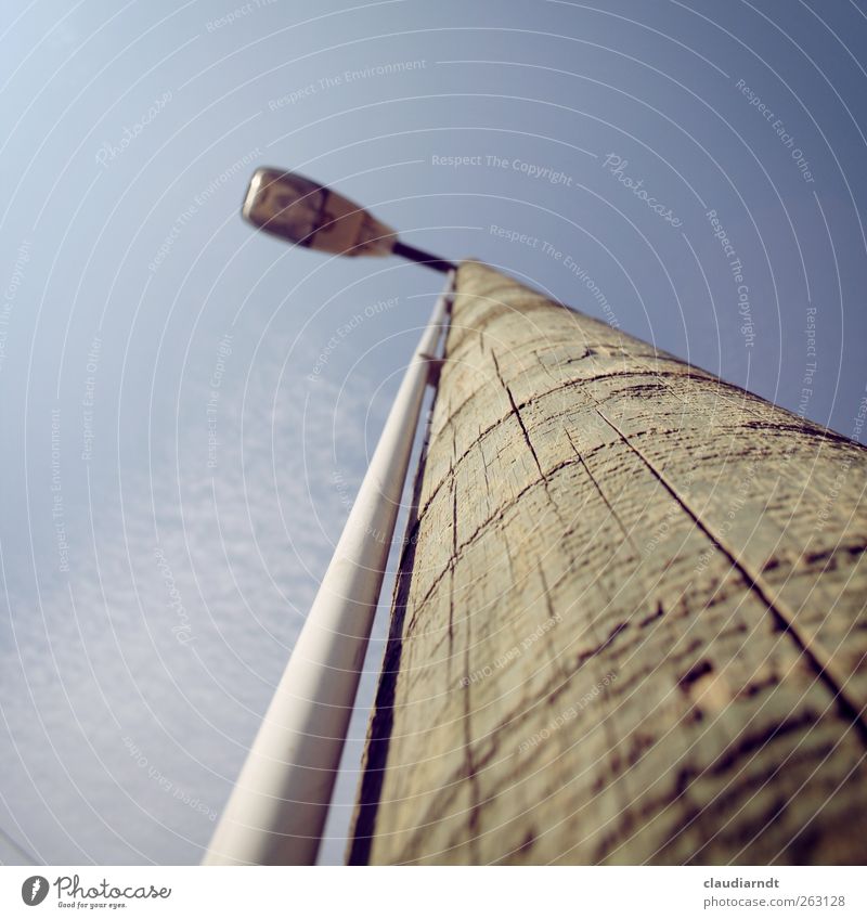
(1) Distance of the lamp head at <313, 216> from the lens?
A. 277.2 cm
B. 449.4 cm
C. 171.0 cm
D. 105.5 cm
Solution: A.
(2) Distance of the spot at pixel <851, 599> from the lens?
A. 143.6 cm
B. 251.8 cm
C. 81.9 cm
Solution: C.
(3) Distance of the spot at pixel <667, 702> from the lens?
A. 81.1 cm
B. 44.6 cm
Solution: A.
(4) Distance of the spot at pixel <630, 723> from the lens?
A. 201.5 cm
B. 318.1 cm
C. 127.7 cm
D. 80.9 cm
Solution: D.
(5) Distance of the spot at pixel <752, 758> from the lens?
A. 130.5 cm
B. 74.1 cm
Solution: B.
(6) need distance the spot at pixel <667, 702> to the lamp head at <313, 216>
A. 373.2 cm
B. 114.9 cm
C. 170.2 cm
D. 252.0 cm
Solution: D.
